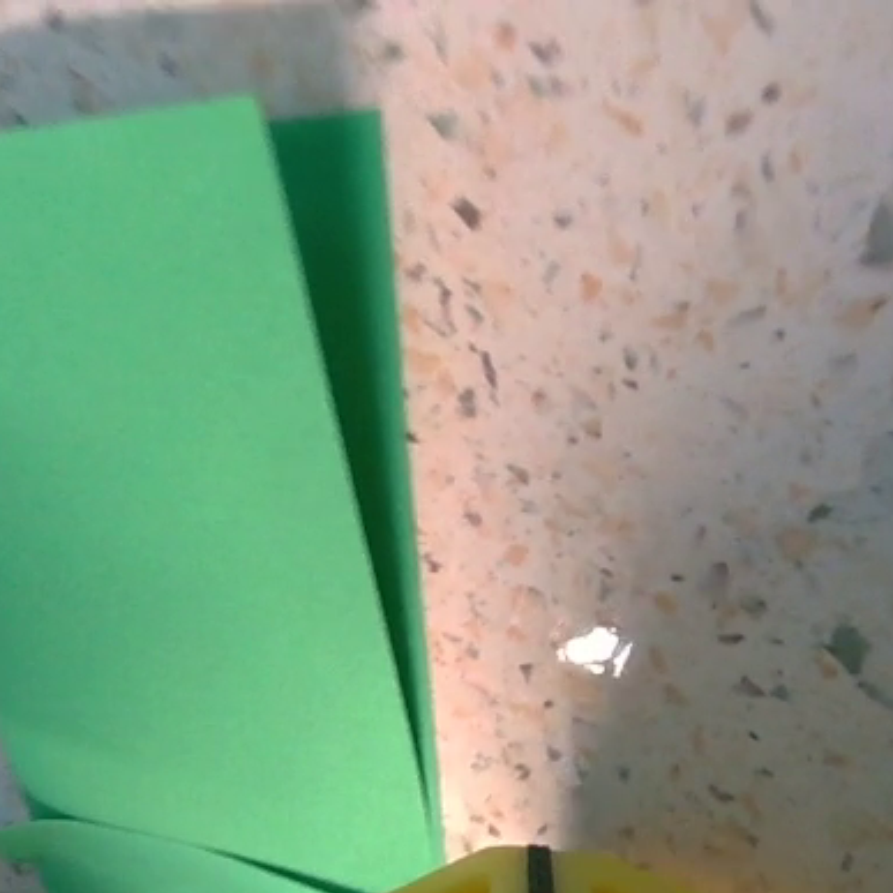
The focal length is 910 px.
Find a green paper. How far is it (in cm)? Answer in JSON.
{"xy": [70, 305], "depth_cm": 10.0}
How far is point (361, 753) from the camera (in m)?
0.109
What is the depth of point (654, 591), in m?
0.081
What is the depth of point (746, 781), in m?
0.082
